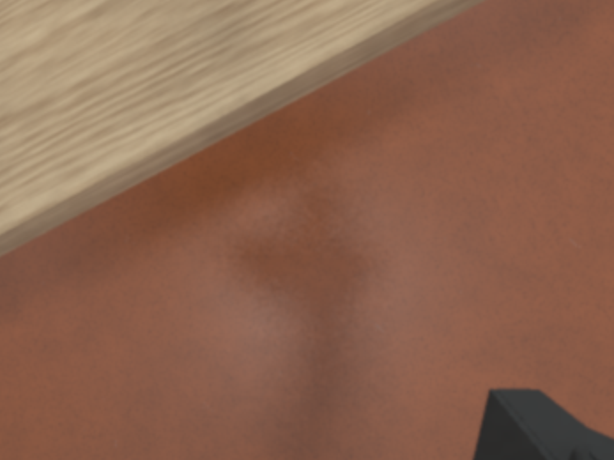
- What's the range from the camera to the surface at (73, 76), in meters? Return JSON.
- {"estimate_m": 0.175}
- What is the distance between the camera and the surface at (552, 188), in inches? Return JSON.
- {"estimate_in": 32.9}
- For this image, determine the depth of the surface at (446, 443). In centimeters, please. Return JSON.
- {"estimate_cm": 81.9}
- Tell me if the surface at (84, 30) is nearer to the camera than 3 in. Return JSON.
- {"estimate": false}
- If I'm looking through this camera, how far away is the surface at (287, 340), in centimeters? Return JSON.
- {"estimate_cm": 82.4}
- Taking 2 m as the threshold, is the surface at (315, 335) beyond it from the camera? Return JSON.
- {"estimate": false}
